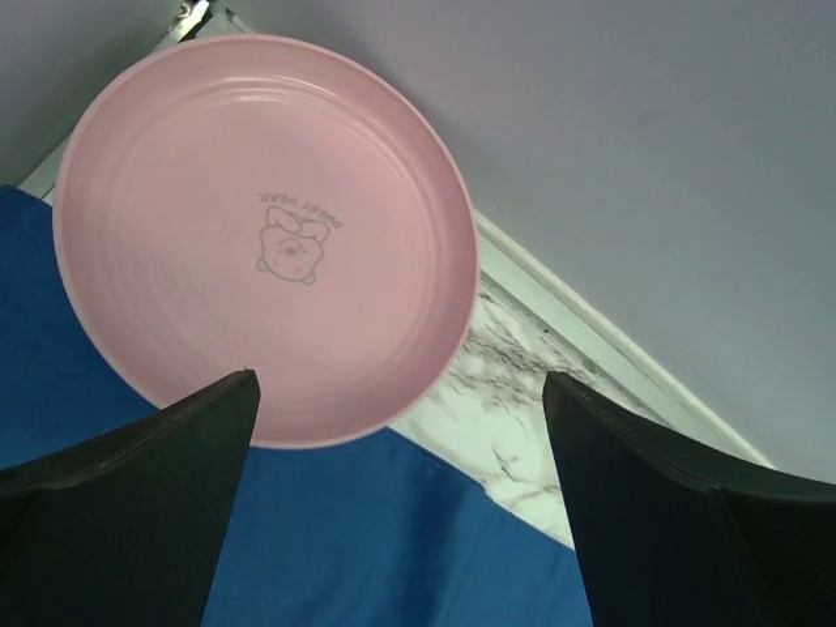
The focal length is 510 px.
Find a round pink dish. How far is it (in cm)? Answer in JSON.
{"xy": [265, 216], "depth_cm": 25.8}
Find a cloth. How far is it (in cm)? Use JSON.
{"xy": [363, 532], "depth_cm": 26.6}
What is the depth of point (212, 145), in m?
0.252
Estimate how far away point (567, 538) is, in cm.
33.0
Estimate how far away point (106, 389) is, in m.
0.221
